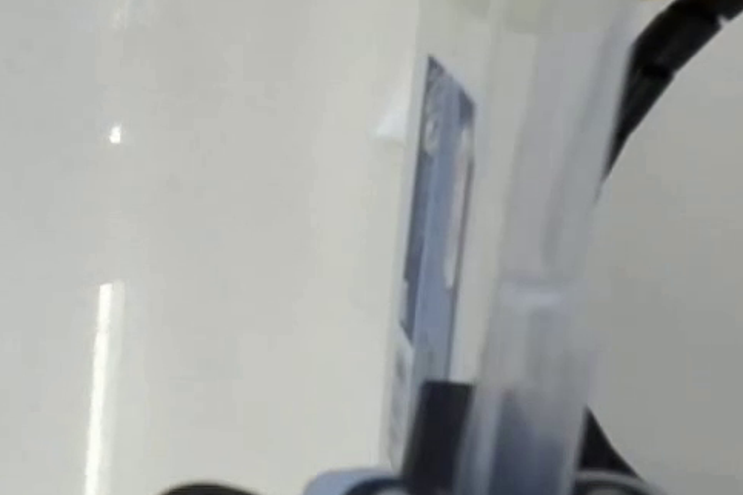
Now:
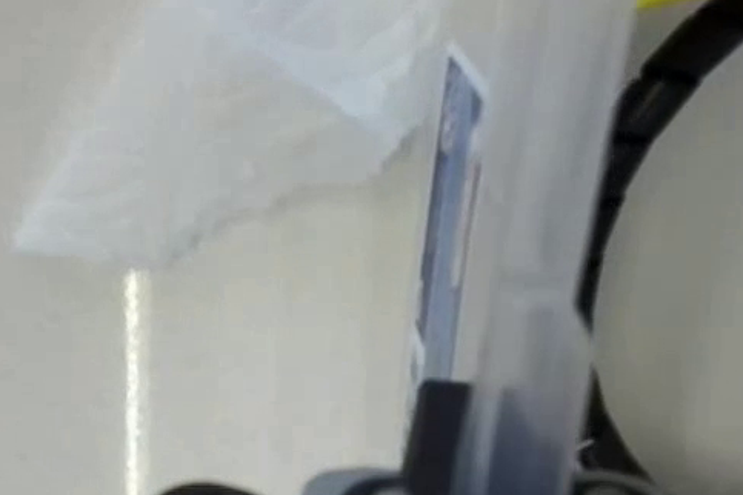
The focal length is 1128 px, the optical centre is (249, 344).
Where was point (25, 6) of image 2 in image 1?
out of view
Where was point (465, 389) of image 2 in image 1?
on the gripper
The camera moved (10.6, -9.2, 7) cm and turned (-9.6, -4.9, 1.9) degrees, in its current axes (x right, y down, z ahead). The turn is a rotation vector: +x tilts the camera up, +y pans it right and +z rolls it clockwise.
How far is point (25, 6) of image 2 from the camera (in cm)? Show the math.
Same point in image 1: out of view, so can't triangulate
Depth ≈ 20.6 cm
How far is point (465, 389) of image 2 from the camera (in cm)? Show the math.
Same point in image 1: it moves with the camera, so can't triangulate
Depth ≈ 15.4 cm
